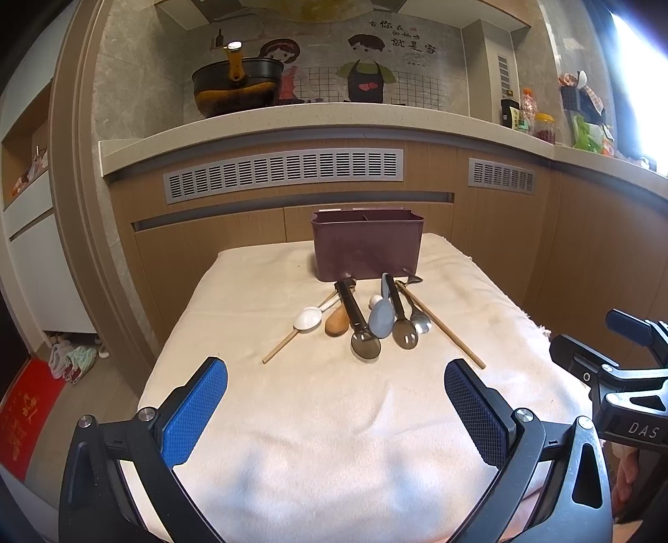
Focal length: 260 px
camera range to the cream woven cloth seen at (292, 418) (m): 0.210
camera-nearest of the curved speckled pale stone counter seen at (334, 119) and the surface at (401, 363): surface at (401, 363)
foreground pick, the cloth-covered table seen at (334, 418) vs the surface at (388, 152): cloth-covered table seen at (334, 418)
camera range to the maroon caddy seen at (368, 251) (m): 0.410
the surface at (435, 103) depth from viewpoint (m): 0.924
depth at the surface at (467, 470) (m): 0.146
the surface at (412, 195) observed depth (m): 0.592
